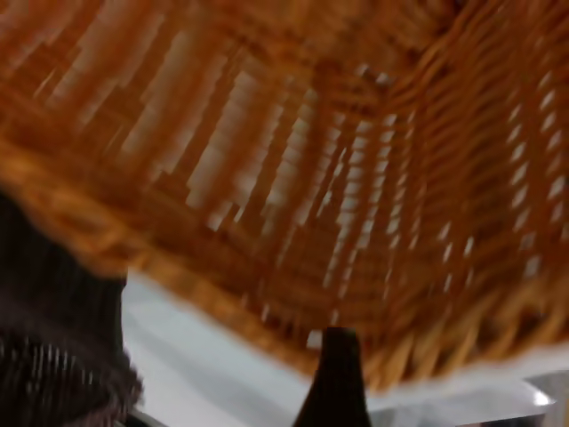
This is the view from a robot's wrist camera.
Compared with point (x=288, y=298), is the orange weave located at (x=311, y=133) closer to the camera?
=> no
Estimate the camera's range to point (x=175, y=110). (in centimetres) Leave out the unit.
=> 18.2
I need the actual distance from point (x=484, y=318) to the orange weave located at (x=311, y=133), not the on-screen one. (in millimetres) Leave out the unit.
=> 100
